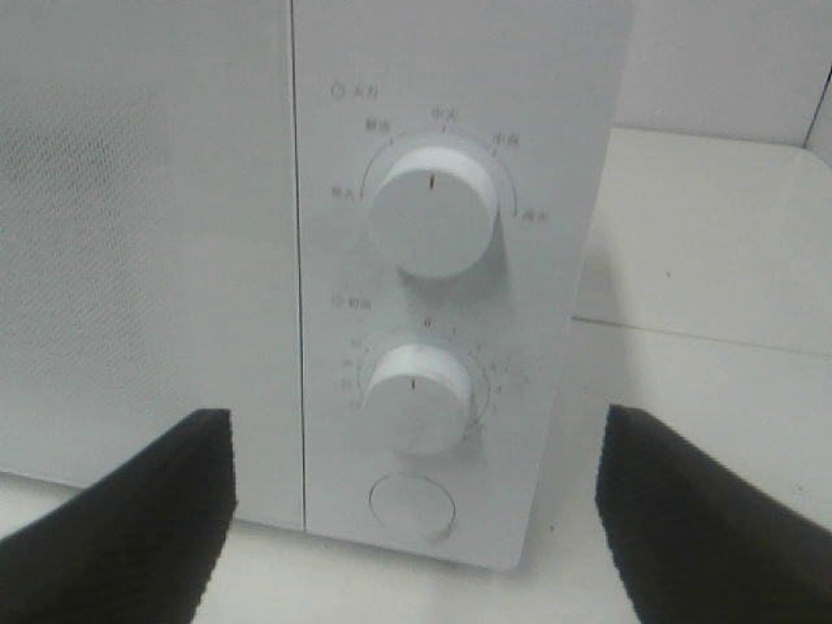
how wide would u say the round button is
Reply in plain English.

The real-world width of the round button is close to 3.7 cm.

Depth of the round button from the viewer? Reply in plain English.

The camera is separated from the round button by 27.0 cm.

